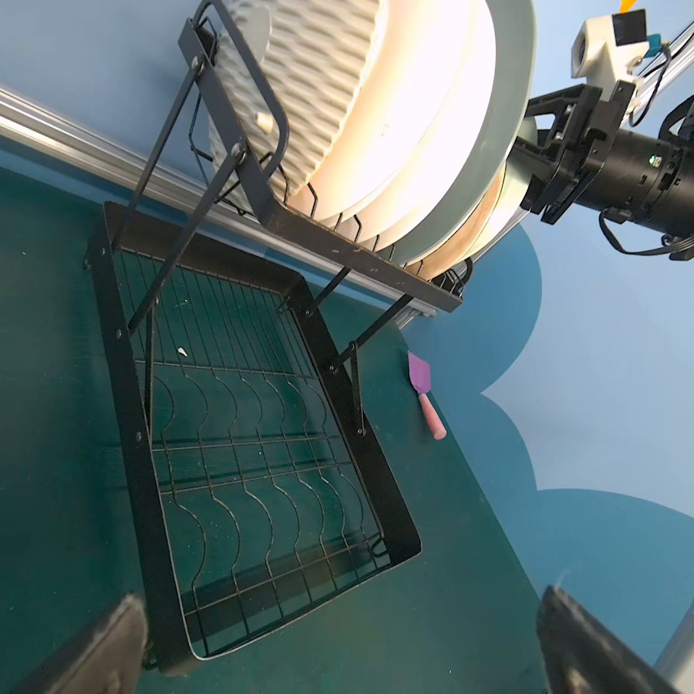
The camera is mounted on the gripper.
Do I correct left or right to get aligned with the grey-green plate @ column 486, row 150?
=> right
For the tool to point directly at the grey-green plate, does it move up or down in the camera picture?
=> up
tcp to the grey-green plate along the approach axis, how far
No need to be exact.
=> 0.24 m
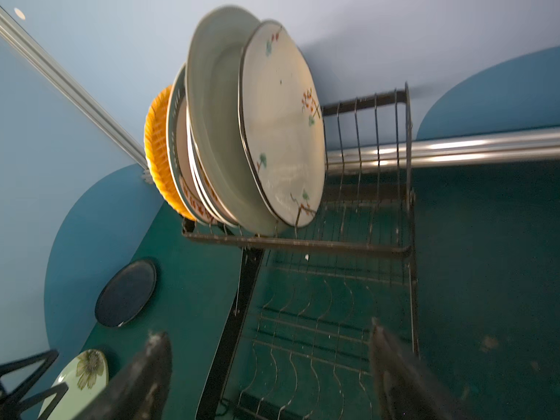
Do I correct left or right to get aligned with the cream plate @ column 279, row 110?
=> right
For the tool to point directly at the cream plate @ column 279, row 110, does it move up or down in the camera picture?
=> up
tcp to the cream plate @ column 279, row 110 along the approach axis, how far
No need to be exact.
=> 0.22 m
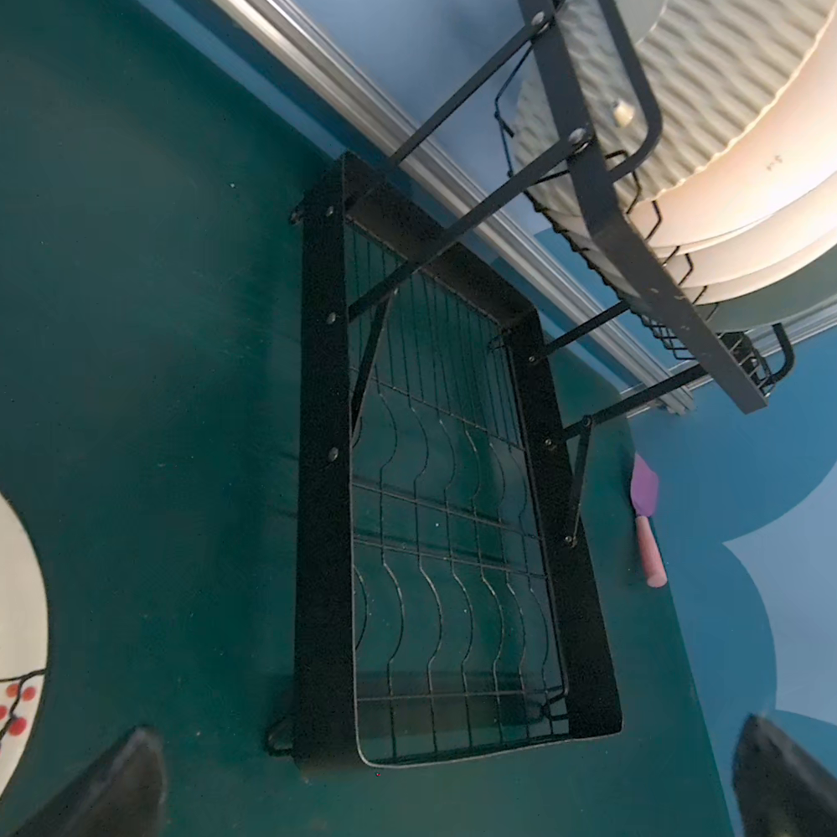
tcp to the dish rack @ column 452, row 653 along the approach axis, how far
No need to be exact.
=> 0.25 m
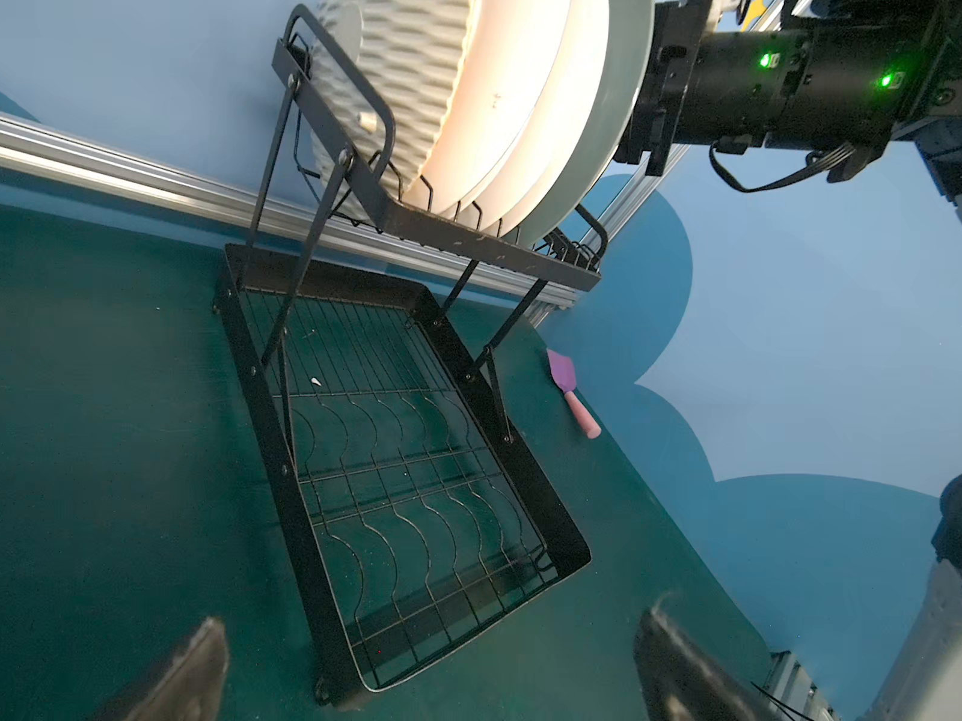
tcp to the grey-green plate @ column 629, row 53 along the approach axis, how far
No need to be exact.
=> 0.23 m
